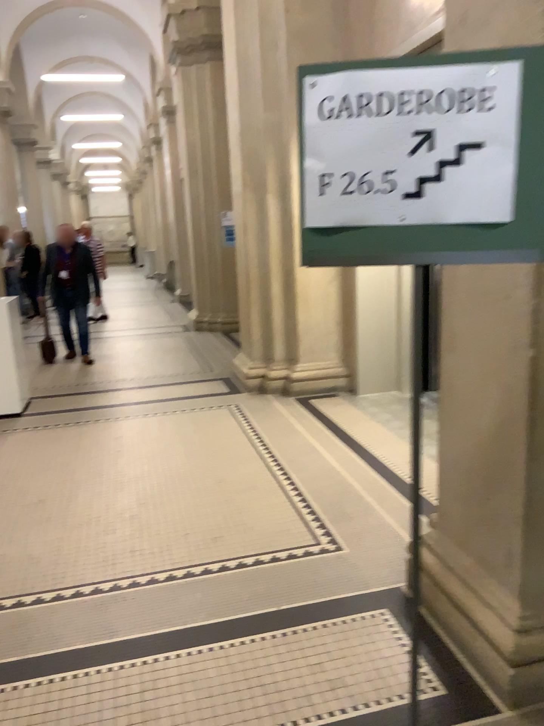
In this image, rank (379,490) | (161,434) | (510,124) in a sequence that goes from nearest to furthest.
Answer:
(510,124) → (379,490) → (161,434)

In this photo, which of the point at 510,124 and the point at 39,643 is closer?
the point at 510,124

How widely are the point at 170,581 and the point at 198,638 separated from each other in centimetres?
42

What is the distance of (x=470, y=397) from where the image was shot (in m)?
2.12

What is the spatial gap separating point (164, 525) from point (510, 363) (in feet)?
6.69

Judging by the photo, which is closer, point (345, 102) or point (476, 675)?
point (345, 102)

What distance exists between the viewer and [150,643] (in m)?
2.26

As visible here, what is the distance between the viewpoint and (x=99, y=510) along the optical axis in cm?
337

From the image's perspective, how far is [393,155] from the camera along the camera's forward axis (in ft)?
3.99

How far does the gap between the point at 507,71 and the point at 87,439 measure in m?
4.02

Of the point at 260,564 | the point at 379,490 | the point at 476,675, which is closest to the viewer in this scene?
the point at 476,675

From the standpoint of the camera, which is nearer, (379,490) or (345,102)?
(345,102)

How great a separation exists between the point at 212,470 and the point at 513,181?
3.01 meters

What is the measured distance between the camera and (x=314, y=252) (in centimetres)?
127

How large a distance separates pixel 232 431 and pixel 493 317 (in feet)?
9.65

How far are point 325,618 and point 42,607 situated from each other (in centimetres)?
117

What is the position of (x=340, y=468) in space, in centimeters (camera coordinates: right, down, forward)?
(42, 68, 383)

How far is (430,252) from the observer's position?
1.24m

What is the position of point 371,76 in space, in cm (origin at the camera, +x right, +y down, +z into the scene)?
(19, -56, 120)

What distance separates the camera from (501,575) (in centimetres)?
202

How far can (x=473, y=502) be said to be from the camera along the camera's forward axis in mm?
2166

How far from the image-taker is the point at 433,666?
6.84 feet

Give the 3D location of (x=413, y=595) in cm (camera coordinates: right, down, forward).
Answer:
(58, 96, 249)
